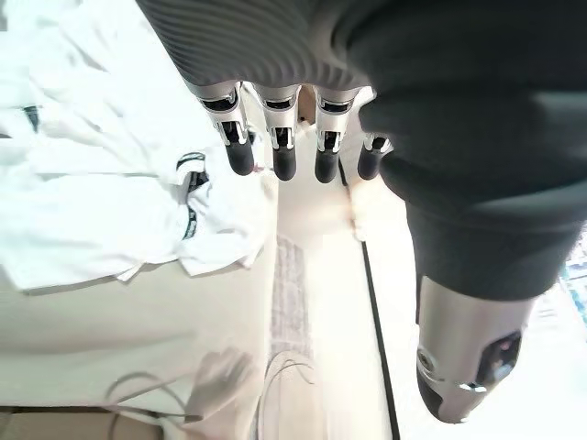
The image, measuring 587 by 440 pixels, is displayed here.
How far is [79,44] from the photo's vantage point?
0.266 meters

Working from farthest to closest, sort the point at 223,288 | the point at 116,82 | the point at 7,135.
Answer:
the point at 223,288, the point at 116,82, the point at 7,135

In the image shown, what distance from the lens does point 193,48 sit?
0.255ft

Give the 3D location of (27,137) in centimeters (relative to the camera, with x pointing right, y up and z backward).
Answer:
(-22.3, 8.1, -23.4)

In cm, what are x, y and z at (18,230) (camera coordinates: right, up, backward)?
(-22.6, 0.5, -23.0)

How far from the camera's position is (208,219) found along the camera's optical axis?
34.8 centimetres

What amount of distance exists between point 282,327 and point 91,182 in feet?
3.583

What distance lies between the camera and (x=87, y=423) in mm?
366

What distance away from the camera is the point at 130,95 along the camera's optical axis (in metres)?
0.297

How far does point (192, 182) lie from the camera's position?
34.2 centimetres

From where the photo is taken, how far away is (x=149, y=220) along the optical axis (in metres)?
0.298

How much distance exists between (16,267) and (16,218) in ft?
0.134

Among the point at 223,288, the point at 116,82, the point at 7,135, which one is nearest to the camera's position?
the point at 7,135

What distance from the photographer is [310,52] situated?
0.236 ft

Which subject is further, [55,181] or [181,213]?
[181,213]

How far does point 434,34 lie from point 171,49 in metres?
0.069

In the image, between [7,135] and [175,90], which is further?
[175,90]

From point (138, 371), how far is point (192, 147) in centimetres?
27.1

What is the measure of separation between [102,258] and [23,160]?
9.7 cm

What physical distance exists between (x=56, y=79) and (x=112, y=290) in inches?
7.68

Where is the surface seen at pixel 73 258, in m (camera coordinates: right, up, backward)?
(-0.202, -0.019, -0.255)

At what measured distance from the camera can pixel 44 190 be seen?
239mm

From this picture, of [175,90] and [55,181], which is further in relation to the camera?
[175,90]
